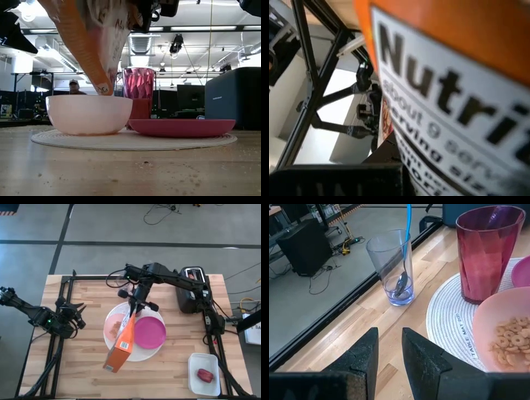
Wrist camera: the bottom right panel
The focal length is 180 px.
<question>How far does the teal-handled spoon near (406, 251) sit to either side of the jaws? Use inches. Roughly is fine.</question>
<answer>2 inches right</answer>
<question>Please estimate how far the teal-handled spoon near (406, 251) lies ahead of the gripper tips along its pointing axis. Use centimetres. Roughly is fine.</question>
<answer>26 centimetres</answer>
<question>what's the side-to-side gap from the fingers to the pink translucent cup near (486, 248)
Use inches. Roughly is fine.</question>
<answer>6 inches right</answer>
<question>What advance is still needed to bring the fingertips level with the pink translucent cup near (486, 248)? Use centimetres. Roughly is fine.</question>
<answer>18 centimetres</answer>
